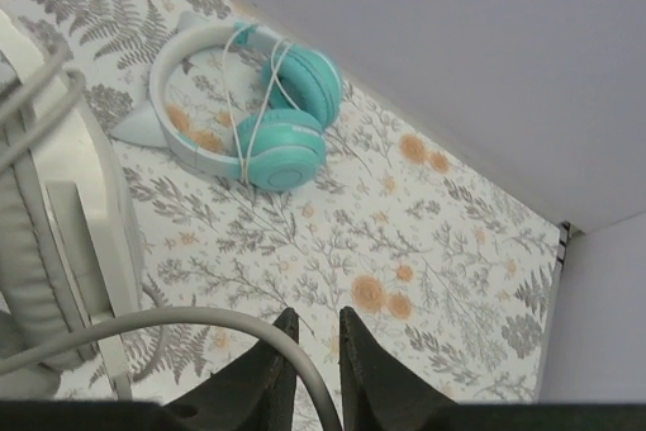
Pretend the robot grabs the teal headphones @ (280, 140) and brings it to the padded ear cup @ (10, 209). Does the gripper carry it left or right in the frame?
left
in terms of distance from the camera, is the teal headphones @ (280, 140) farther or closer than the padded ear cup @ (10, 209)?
farther
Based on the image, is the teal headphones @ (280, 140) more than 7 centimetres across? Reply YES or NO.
YES
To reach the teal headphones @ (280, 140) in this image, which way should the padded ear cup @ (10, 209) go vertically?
up
